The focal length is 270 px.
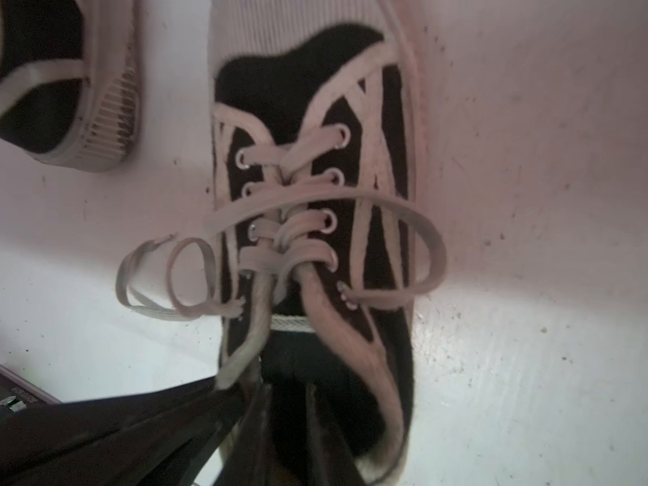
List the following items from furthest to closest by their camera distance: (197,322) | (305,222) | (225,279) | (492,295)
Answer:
(197,322) > (492,295) > (225,279) > (305,222)

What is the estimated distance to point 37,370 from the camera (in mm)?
279

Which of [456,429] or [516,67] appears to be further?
[456,429]

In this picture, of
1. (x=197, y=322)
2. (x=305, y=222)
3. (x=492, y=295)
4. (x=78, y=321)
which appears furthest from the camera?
(x=78, y=321)

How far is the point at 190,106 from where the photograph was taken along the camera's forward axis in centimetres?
16.5

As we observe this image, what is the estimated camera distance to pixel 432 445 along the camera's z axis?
16.8 centimetres

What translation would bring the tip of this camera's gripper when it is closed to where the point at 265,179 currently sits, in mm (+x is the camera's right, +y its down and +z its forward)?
(-13, -74, 11)

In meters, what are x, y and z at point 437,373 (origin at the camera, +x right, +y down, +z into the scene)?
(0.061, 0.067, 0.159)

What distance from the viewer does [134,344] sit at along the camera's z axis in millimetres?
224

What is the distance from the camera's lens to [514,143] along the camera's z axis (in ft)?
0.425

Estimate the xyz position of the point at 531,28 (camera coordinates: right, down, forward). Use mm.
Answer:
(83, -81, 121)

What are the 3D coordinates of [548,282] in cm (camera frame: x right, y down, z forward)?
(10.0, 1.7, 13.7)

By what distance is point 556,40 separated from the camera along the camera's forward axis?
0.120 meters

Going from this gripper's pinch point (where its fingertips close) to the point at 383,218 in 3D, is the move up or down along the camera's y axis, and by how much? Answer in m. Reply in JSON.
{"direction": "up", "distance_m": 0.059}

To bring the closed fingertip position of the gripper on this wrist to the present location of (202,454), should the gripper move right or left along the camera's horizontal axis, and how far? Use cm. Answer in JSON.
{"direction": "left", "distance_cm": 4.3}

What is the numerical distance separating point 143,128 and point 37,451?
0.176 meters

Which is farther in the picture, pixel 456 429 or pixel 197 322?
pixel 197 322

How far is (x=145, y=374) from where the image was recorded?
0.228 meters

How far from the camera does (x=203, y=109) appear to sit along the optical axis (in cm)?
16.3

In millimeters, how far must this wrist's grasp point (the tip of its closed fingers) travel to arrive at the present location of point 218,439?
55

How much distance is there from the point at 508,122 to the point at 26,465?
0.210 meters

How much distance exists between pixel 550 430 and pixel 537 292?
0.067 meters

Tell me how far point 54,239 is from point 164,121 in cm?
17.3

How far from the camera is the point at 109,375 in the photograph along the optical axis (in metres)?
0.243

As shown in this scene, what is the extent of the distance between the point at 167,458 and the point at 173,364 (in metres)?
0.133

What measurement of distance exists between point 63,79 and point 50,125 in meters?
0.026
